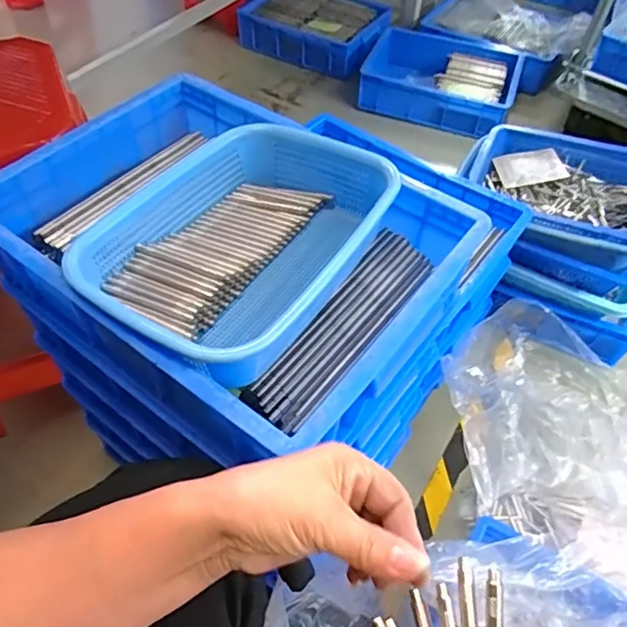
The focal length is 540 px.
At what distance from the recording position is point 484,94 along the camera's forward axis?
1.536 meters

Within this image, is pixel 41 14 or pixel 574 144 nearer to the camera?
pixel 574 144

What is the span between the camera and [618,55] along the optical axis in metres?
1.358

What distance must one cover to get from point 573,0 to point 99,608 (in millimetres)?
2393

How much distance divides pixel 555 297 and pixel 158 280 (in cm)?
74.5

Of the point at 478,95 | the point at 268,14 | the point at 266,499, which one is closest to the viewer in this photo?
the point at 266,499

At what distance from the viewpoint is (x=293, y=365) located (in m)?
0.472

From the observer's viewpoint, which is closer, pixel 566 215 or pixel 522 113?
pixel 566 215

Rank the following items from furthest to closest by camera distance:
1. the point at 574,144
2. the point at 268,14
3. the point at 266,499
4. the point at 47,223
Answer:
the point at 268,14, the point at 574,144, the point at 47,223, the point at 266,499

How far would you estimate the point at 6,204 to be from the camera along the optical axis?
0.520 m

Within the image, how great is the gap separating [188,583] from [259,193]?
0.405 metres

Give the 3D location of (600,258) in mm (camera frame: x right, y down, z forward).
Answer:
(466, -89, 905)

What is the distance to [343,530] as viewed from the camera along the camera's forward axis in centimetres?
28.0

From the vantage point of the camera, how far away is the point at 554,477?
840mm

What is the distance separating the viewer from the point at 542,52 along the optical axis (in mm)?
1638

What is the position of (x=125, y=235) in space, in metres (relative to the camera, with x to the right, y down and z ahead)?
(-0.172, -0.071, 0.490)

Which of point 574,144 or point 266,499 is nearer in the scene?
point 266,499

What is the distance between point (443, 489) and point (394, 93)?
42.73 inches

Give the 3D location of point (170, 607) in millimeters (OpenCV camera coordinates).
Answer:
(-83, 170, 307)

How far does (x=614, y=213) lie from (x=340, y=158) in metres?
0.638

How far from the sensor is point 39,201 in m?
0.545

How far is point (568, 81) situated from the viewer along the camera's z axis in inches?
55.49

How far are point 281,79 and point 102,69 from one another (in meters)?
0.590
